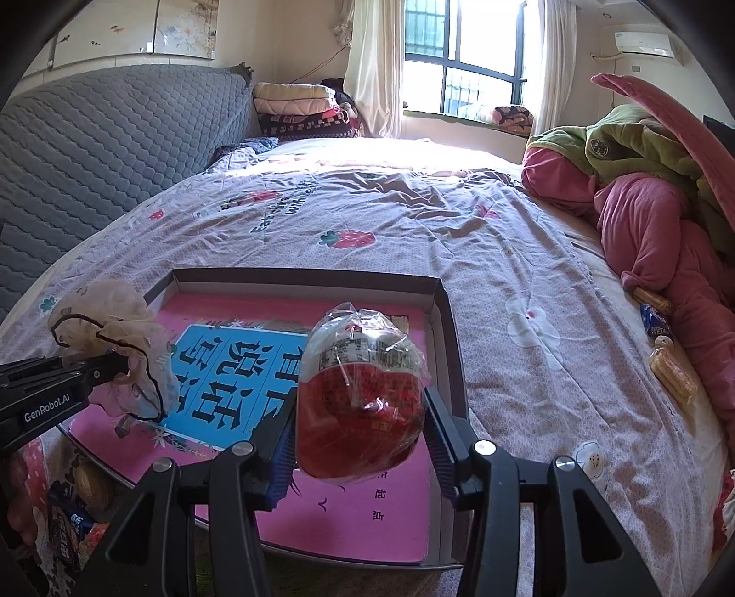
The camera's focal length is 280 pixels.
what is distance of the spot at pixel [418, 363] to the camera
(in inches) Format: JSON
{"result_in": 4.2}
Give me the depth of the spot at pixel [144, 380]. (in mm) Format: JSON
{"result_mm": 137}
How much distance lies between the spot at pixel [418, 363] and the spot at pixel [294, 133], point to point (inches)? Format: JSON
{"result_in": 73.7}
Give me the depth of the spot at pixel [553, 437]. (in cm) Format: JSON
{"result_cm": 15.4}
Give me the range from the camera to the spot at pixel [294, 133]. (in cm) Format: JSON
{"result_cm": 146.1}
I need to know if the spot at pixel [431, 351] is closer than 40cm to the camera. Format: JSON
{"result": true}
